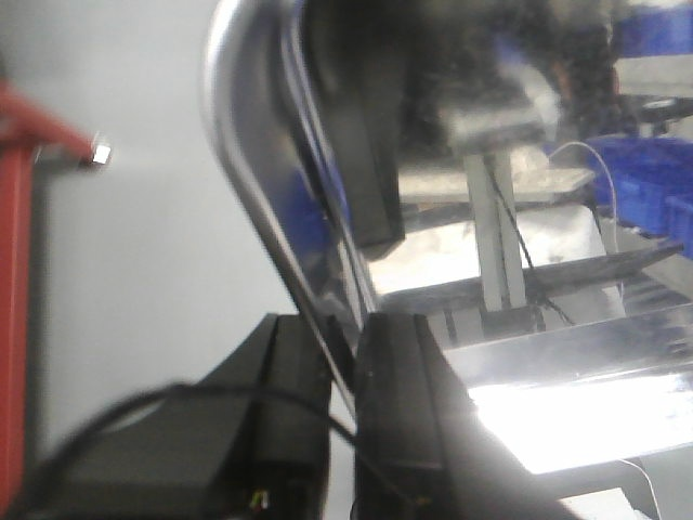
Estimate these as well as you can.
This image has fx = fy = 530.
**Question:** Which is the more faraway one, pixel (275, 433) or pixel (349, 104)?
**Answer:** Pixel (349, 104).

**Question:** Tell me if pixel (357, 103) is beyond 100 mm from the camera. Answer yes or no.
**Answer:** Yes.

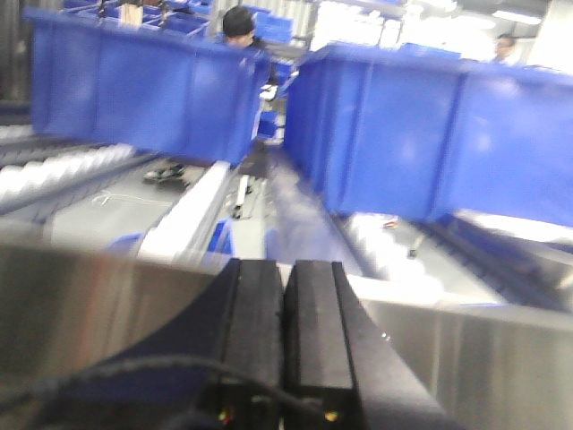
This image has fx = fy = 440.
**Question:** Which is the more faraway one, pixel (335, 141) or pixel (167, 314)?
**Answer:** Pixel (335, 141).

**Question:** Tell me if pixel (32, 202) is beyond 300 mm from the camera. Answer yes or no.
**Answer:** Yes.

